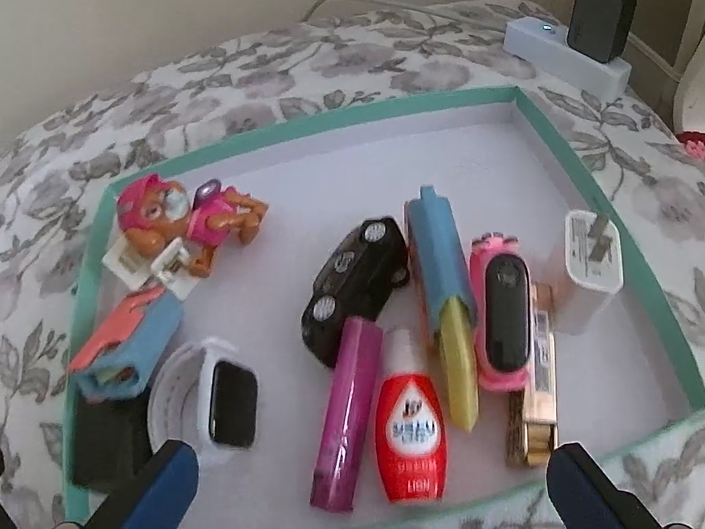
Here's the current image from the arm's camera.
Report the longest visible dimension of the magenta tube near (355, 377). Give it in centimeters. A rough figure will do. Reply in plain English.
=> I make the magenta tube near (355, 377) about 8 centimeters.
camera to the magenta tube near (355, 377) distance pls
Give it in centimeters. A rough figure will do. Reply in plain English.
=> 17 centimeters, roughly.
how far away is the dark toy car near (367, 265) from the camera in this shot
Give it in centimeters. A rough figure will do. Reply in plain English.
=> Maybe 19 centimeters.
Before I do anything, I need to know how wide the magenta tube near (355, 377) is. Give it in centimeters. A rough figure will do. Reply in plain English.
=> Probably around 2 centimeters.
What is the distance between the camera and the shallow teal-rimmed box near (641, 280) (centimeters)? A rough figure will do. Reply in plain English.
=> Somewhere near 18 centimeters.
